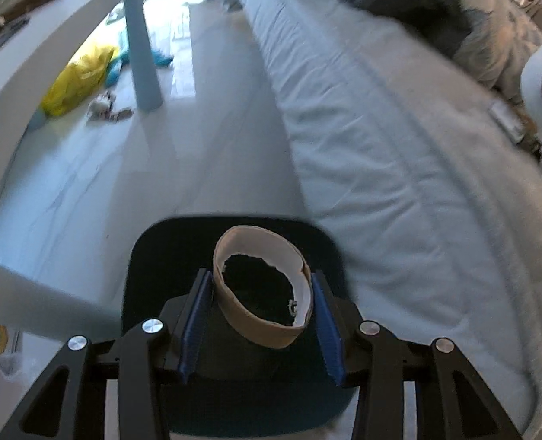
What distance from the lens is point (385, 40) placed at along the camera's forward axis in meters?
0.24

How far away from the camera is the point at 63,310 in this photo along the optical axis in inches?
7.87

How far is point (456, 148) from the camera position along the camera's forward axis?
6.51 inches

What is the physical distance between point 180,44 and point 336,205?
1059 mm

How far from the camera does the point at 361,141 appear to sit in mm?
256

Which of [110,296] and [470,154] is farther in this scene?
[110,296]

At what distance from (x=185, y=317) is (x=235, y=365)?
0.41 metres

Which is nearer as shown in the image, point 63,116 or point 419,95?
point 419,95

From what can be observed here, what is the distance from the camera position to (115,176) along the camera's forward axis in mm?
585

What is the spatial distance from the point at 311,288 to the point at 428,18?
382 mm

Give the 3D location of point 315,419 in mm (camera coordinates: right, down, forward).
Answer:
(44, 189, 197)

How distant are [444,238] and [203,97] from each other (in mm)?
789

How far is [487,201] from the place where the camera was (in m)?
0.14

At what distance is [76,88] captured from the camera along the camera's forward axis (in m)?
0.63

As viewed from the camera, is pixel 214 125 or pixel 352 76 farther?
pixel 214 125

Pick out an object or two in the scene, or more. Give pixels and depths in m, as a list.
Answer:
- dark round-cornered bin [152, 264]: 0.253 m
- pale blue bed [392, 139]: 0.222 m
- brown cardboard tube [258, 325]: 0.101 m

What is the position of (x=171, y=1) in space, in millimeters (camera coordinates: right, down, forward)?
(-638, -1436, 1209)

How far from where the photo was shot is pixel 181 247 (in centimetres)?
27.6
